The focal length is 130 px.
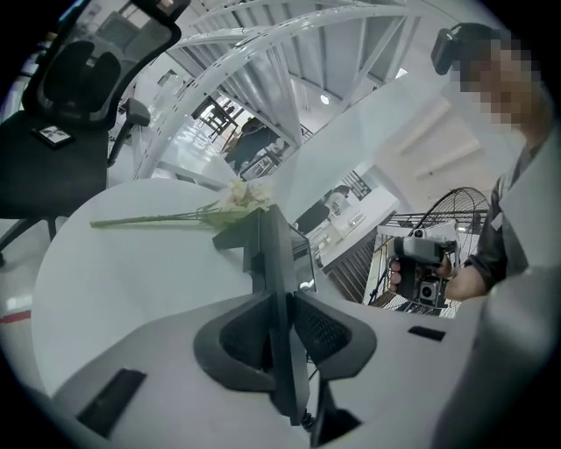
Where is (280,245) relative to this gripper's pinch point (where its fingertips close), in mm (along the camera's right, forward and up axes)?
(-8, 6, 36)

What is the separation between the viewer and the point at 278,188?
0.591 meters

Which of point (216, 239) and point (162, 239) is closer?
point (162, 239)

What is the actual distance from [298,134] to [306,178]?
220mm

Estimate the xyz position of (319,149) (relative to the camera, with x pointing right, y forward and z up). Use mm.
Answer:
(179, 535, 343)

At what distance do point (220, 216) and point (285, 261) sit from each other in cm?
13.9

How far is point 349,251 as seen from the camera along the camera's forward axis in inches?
90.20

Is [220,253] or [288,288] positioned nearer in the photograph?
[288,288]

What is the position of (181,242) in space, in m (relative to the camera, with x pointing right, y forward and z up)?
(-0.122, 0.143, -0.021)

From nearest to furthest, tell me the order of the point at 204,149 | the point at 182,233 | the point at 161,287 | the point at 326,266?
the point at 161,287 < the point at 182,233 < the point at 204,149 < the point at 326,266

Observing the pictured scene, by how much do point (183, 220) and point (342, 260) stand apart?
8.600 ft

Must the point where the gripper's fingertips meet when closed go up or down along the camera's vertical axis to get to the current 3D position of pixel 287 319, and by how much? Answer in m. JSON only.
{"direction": "down", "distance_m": 0.022}

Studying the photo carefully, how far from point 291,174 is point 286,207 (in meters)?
0.149

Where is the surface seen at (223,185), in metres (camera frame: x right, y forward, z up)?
(-0.255, 0.556, 0.181)

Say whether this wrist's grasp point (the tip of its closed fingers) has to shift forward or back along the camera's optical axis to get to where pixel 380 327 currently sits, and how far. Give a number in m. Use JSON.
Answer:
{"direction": "back", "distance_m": 0.064}

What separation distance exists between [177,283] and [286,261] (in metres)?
0.113

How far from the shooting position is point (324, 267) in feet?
7.582

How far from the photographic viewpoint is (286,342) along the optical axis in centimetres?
8.5

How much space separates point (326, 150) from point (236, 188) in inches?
18.94

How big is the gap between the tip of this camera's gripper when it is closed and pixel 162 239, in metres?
0.147

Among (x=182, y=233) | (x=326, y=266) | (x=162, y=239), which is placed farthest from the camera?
(x=326, y=266)

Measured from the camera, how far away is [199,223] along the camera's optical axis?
185mm

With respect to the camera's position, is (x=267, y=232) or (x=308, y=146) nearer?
(x=267, y=232)

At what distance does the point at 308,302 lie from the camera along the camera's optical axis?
3.39 inches

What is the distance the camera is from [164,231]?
130 mm

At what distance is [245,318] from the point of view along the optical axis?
0.232 feet

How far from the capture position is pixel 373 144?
1.581ft
